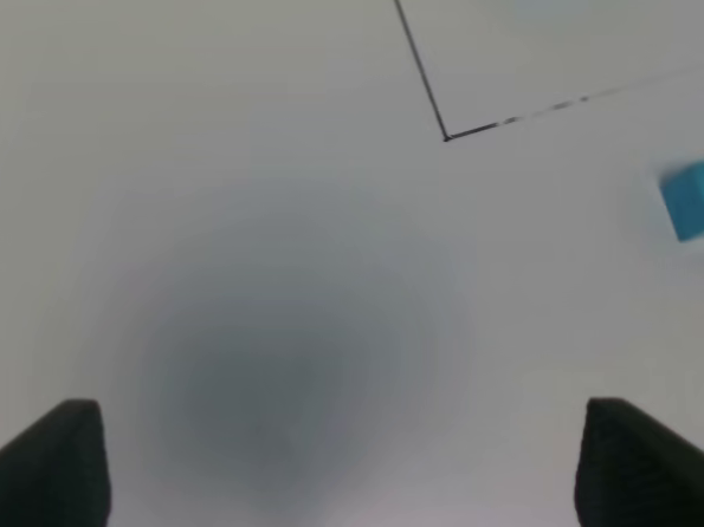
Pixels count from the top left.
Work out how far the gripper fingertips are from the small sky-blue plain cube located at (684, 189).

approximately 380 mm

